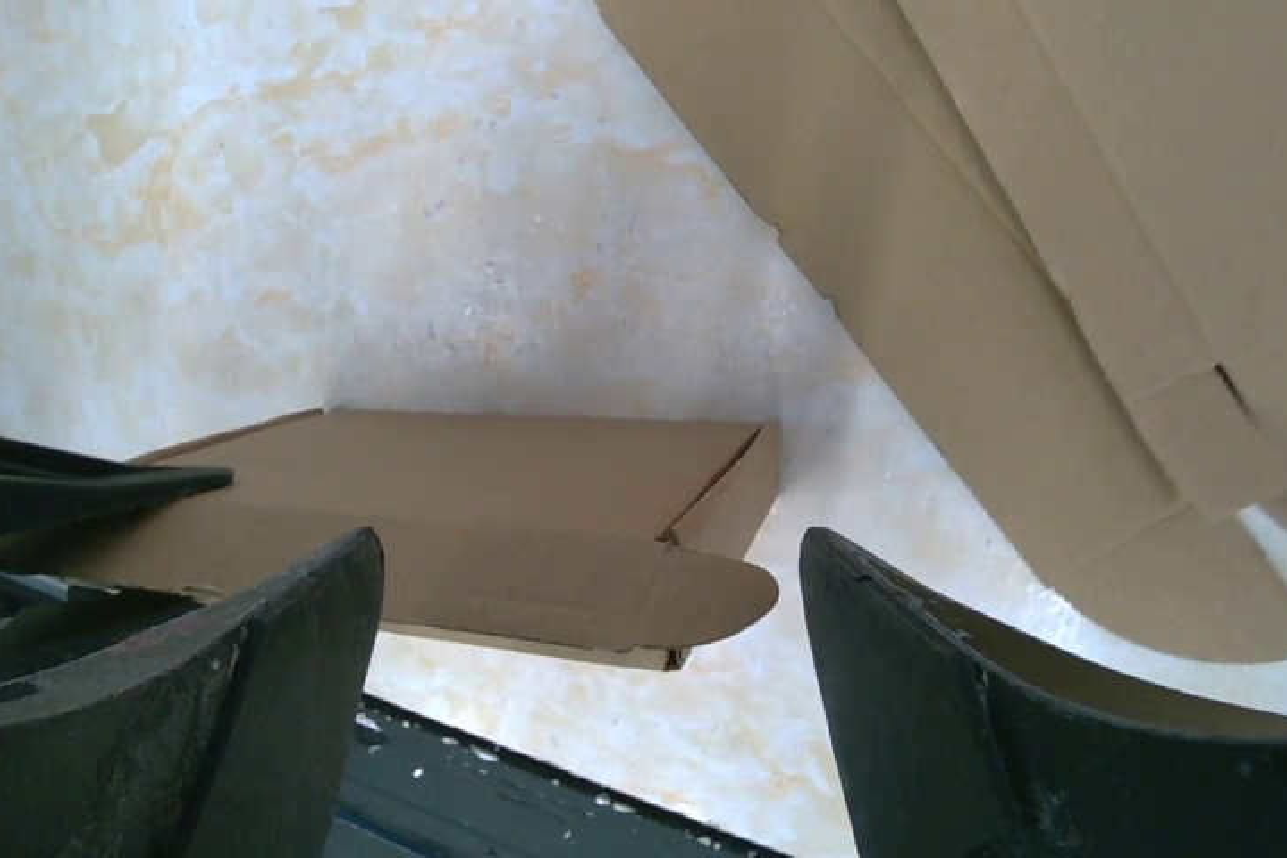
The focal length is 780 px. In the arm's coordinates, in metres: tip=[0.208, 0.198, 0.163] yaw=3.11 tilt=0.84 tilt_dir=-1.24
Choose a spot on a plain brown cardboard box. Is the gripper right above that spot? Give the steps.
Plain brown cardboard box: pixel (565, 526)
Spot straight below the gripper: (639, 514)
Error right in the picture ≈ -0.016 m
Error up in the picture ≈ -0.004 m
Picture right, in the arm's axes = (cos(yaw), sin(yaw)) = (cos(3.11), sin(3.11)) = (-1.000, 0.032)
Picture up, in the arm's axes = (-sin(yaw), cos(yaw)) = (-0.032, -1.000)
Move = error right · picture right + error up · picture up = -0.016 · (-1.000, 0.032) + (-0.004) · (-0.032, -1.000) = (0.016, 0.003) m
Target = tip + move = (0.208, 0.198) + (0.016, 0.003) = (0.224, 0.201) m
Distance to move = √(0.016² + 0.003²) = 0.016 m
Lined up (within 0.02 m)? 0.016 < 0.02, so yes
